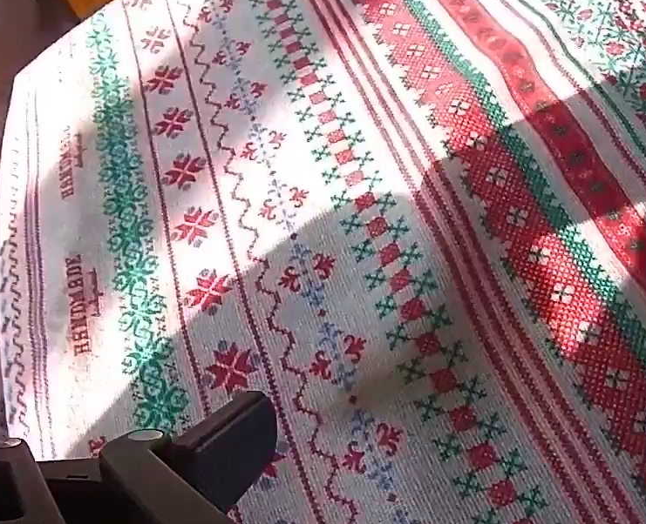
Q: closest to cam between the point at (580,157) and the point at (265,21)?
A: point at (580,157)
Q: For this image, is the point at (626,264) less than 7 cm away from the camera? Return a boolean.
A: false
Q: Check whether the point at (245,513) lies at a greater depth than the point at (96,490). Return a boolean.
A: true
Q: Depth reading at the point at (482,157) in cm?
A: 19.9
